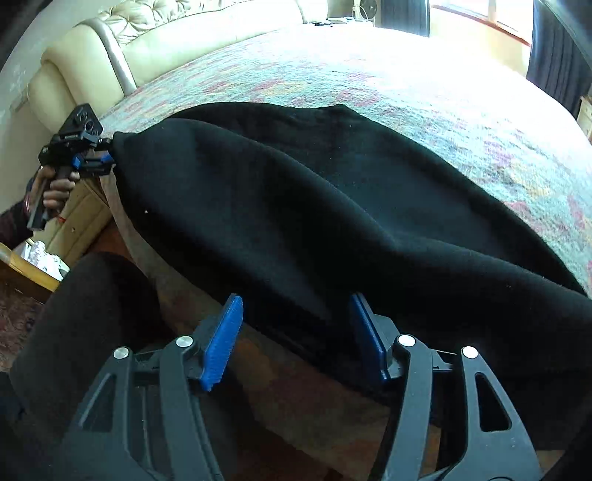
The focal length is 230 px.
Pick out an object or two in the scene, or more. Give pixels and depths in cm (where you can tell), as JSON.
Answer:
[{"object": "black pants", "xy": [313, 206], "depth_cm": 14.3}, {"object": "cream tufted headboard", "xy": [154, 41]}, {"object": "floral bedspread", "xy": [461, 96], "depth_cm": 28.9}]

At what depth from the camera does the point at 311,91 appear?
33.4 cm

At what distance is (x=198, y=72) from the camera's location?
1.901ft

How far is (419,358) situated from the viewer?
6.1 centimetres

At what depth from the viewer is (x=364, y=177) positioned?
0.18 m

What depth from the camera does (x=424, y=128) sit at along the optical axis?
23.7 centimetres

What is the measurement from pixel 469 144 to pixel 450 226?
0.16 meters

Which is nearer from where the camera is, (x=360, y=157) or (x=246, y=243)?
(x=246, y=243)

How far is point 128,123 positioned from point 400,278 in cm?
71.0

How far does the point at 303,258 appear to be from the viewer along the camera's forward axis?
5.58 inches

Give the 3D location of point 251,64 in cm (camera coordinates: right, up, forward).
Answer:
(-12.9, 50.6, 51.3)

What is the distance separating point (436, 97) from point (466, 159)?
0.613ft

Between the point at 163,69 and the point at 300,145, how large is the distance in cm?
103.6

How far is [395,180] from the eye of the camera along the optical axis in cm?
17.6

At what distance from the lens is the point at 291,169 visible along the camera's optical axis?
0.16 meters

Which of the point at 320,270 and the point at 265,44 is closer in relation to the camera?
the point at 320,270

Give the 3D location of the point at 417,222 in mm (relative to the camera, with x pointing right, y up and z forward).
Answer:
(91, 12, 154)

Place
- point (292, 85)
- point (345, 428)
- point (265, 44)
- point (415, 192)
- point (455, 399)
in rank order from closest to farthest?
1. point (455, 399)
2. point (345, 428)
3. point (415, 192)
4. point (292, 85)
5. point (265, 44)
